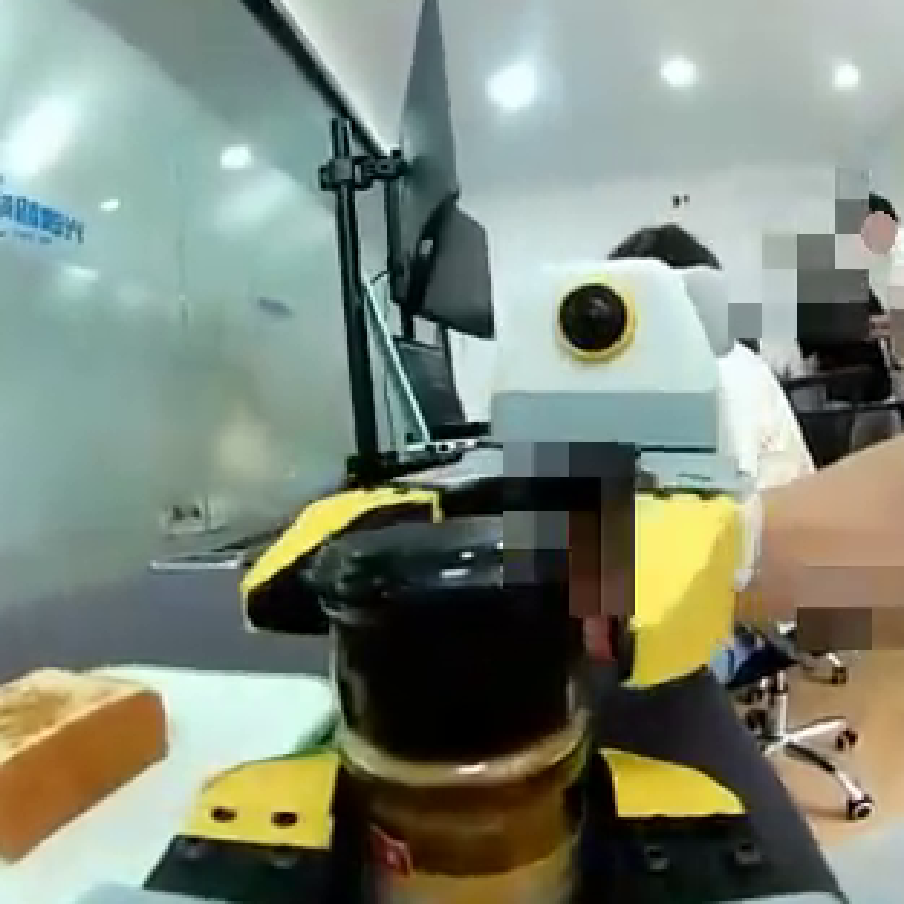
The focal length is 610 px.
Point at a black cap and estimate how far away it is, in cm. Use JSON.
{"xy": [463, 651], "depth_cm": 7.4}
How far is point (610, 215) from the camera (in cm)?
313.9
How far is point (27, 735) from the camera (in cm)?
17.2
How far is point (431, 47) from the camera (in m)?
0.685
